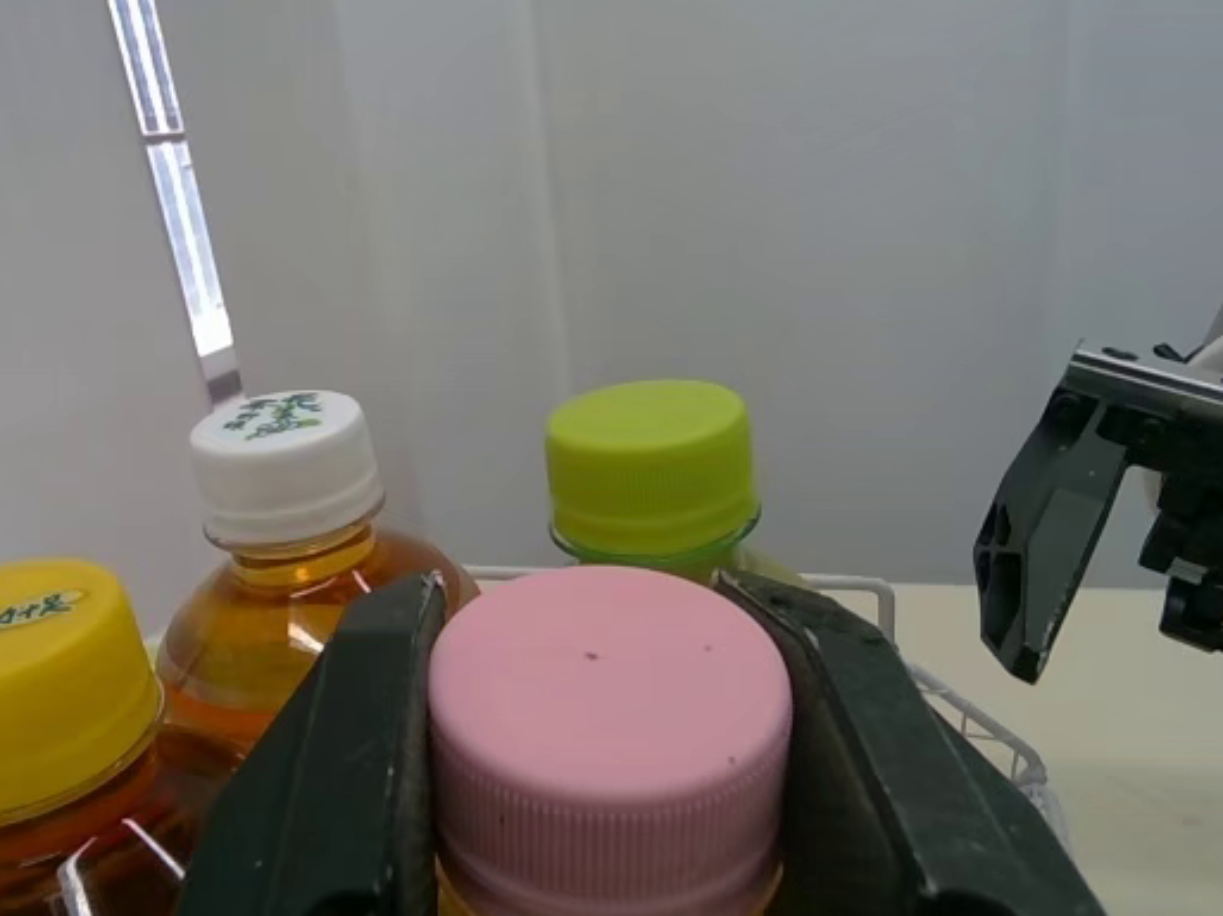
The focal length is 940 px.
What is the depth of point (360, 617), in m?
0.084
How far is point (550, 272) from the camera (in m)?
0.876
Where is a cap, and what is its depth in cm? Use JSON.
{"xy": [610, 705], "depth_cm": 7.5}
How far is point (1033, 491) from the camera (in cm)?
17.7
